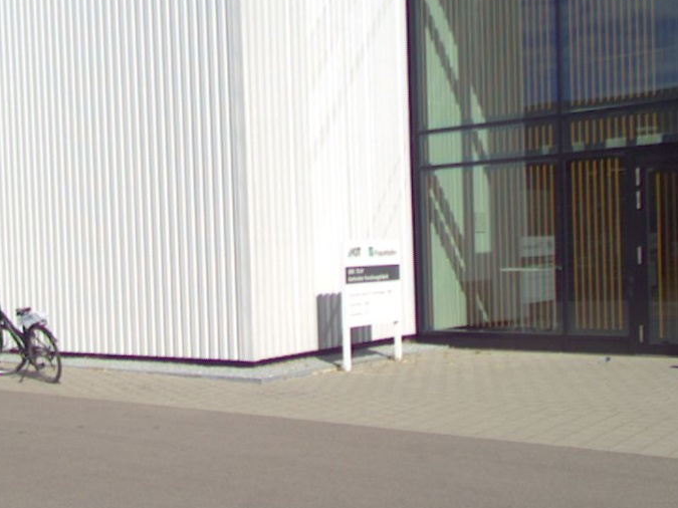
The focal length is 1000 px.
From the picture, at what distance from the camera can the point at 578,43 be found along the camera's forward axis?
13.6m

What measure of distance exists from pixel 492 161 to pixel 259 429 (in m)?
9.93

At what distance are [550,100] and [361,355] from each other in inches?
163

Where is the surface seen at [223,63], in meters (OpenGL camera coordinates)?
(-1.37, 2.19, -11.85)

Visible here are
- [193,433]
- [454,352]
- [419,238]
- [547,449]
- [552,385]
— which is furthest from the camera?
[419,238]

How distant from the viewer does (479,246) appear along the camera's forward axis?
655 inches

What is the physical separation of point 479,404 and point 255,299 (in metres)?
3.44

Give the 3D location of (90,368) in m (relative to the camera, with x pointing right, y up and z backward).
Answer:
(-3.13, -1.42, -12.38)

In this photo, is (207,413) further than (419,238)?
No

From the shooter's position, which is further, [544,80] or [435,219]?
[435,219]

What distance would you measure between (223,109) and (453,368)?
13.0 feet

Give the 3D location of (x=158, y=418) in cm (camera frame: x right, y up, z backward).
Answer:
(-161, -143, -880)

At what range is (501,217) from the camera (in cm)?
1745

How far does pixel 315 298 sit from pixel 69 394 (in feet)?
12.0

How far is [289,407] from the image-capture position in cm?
931

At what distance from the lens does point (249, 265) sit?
38.4ft

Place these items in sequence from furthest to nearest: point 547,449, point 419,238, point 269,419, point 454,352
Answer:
1. point 419,238
2. point 454,352
3. point 269,419
4. point 547,449

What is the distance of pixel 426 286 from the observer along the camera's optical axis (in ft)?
49.8

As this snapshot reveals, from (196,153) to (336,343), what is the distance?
10.0 feet

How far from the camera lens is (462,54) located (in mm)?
14364

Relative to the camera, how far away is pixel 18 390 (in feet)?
35.3

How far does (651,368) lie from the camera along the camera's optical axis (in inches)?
449

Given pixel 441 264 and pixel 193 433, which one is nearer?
pixel 193 433
